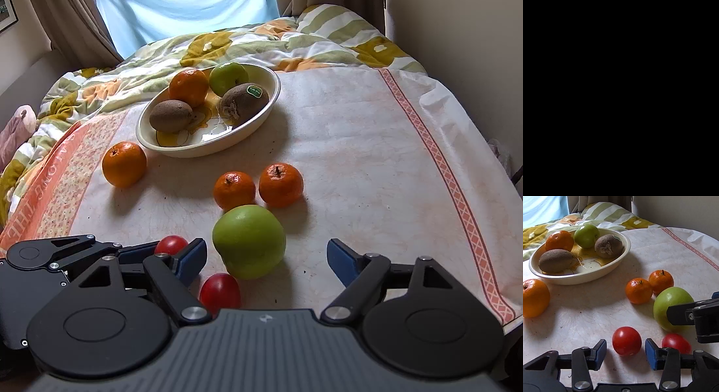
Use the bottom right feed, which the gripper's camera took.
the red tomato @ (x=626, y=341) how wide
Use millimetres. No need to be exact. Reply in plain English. A gripper closing on the red tomato @ (x=626, y=341) needs an opening of about 30 millimeters.
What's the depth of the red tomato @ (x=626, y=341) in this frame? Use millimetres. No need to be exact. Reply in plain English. The picture puts the red tomato @ (x=626, y=341) at a depth of 140 millimeters.
